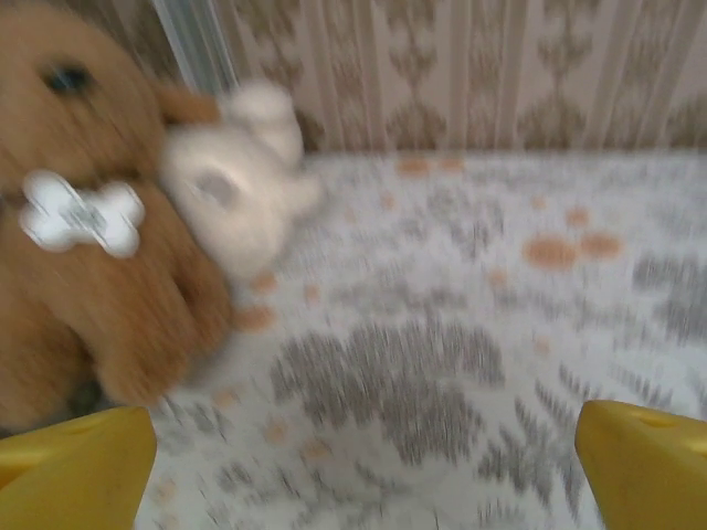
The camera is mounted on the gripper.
Question: How much left-right adjustment before the fingers are lined up with the white tag at (62, 218)?
Answer: Approximately 15.9 centimetres to the left.

Question: Approach-axis distance from fingertips to the white tag at (62, 218), please.
Answer: Something like 14.5 centimetres.

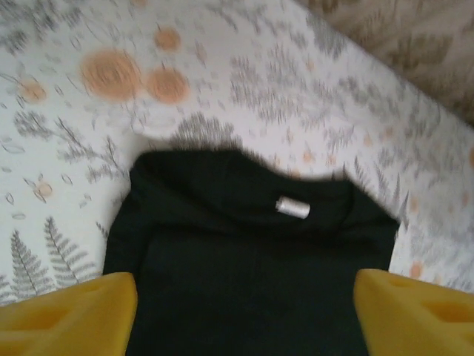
Question: How much left-right adjustment before the fingers are lined up with the black garment at (239, 277)?
Answer: Approximately 0.2 centimetres to the left.

Question: Approach-axis distance from fingertips to the black garment at (239, 277), please.
Answer: Something like 10.5 centimetres.

